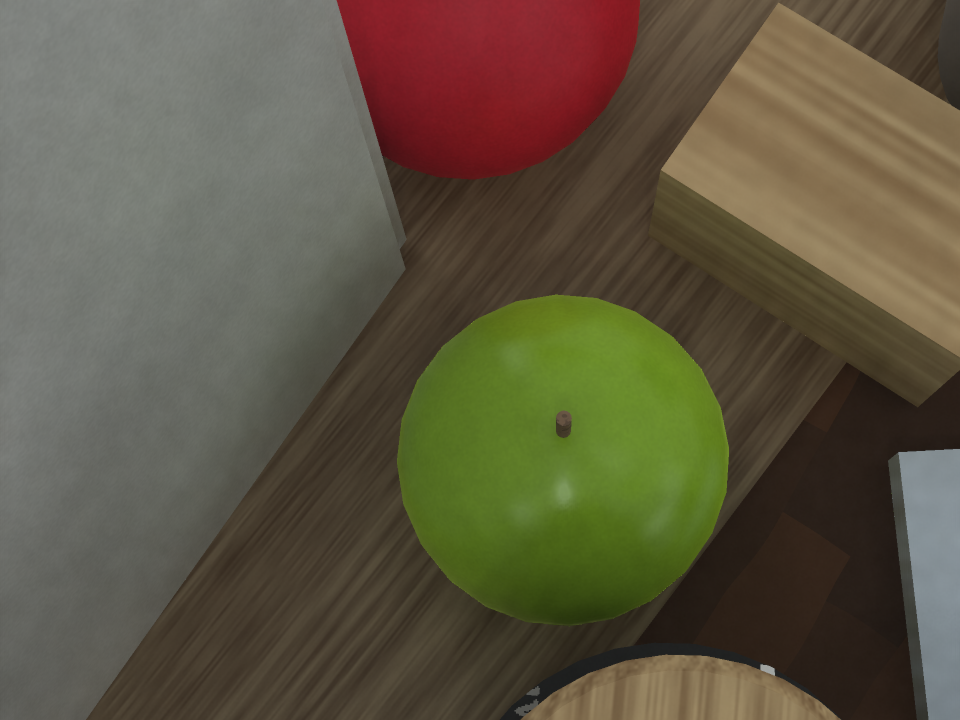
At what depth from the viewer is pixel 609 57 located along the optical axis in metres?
0.283

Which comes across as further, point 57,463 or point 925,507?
point 925,507

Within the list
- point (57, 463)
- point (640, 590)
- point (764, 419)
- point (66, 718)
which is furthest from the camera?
point (764, 419)

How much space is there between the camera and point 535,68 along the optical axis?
0.273 metres

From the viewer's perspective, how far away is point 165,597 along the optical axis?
0.304 meters

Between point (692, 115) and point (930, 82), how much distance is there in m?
0.051

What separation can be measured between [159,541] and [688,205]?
115 mm

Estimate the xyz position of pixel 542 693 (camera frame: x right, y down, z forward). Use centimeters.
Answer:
(0.8, 4.5, 20.8)

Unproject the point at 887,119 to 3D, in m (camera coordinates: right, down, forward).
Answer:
(0.075, -0.044, 0.284)

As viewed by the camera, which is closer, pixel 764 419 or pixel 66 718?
pixel 66 718

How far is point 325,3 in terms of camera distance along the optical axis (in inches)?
8.47

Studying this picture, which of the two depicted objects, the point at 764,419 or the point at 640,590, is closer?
the point at 640,590

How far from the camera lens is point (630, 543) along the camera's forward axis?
0.259 m

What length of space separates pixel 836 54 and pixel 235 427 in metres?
0.130

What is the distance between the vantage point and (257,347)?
0.868ft

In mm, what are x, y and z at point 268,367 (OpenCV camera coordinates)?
(-38, 1, 277)

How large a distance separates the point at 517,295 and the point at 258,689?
94 millimetres

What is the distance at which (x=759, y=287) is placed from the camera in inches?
12.08

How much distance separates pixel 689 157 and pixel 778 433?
0.062 metres

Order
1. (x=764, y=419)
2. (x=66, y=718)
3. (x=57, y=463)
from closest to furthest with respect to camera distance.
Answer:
(x=57, y=463), (x=66, y=718), (x=764, y=419)

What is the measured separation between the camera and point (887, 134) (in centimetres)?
28.4

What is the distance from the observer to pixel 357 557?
309 millimetres
